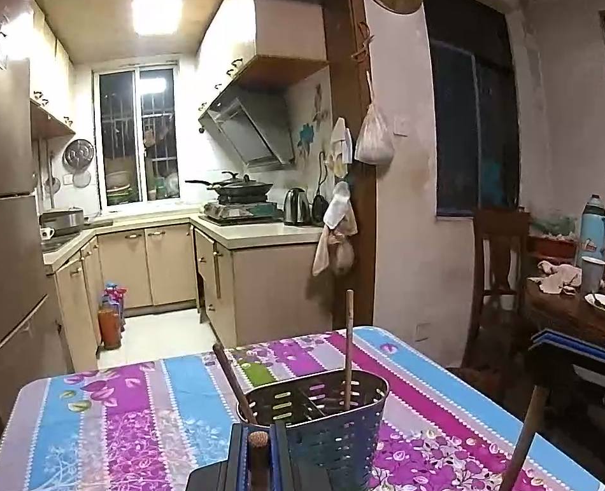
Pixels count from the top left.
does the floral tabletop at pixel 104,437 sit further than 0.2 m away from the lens Yep.
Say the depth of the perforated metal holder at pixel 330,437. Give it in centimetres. 31.8
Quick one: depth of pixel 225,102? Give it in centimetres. 246.5
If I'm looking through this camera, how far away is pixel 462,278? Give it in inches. 76.8
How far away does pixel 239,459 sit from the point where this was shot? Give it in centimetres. 9.1
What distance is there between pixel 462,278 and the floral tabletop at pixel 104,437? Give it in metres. 1.876
